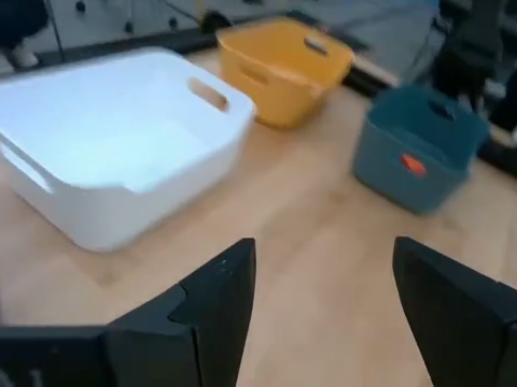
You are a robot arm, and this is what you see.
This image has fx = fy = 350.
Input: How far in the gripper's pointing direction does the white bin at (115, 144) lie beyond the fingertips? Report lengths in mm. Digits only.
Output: 264
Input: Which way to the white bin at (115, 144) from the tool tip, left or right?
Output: left
